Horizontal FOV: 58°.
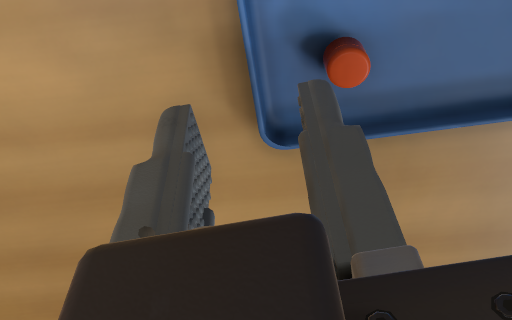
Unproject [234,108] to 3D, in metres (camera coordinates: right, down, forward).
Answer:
(-0.010, -0.024, 0.220)

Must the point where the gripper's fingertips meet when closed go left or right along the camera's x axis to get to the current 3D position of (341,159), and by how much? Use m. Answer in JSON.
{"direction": "right", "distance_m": 0.022}

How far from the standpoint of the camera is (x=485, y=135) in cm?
23.1

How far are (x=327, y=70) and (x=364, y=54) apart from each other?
0.016 metres

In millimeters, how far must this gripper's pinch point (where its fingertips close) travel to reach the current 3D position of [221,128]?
70

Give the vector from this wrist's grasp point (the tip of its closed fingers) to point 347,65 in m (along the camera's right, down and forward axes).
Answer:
(0.039, -0.028, 0.031)

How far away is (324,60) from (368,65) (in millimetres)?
19

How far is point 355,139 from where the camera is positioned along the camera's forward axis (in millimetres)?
117

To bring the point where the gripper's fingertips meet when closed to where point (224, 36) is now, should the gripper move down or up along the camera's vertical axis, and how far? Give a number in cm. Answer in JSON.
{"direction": "up", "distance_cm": 4.2}

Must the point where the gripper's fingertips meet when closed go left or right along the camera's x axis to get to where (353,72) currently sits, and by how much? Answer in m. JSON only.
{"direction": "right", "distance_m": 0.042}

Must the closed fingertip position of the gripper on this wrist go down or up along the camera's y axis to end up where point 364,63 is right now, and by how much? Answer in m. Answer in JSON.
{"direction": "up", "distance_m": 0.028}

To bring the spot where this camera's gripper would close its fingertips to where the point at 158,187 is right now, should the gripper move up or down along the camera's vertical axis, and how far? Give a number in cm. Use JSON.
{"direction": "down", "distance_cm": 1.8}

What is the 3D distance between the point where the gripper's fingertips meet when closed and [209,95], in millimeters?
64

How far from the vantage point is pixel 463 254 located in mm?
280

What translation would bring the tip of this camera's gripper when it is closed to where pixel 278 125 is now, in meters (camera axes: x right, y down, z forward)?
(0.012, -0.005, 0.062)

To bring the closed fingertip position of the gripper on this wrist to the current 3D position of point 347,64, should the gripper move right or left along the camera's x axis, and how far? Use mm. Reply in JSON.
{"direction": "right", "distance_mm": 39}

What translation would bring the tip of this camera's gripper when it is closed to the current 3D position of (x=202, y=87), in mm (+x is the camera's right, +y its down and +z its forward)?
(-23, -22, 55)

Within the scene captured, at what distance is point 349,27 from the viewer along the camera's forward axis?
194 mm

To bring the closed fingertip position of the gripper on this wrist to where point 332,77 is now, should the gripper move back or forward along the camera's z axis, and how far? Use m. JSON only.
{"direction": "forward", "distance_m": 0.034}

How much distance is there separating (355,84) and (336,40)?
0.067 feet
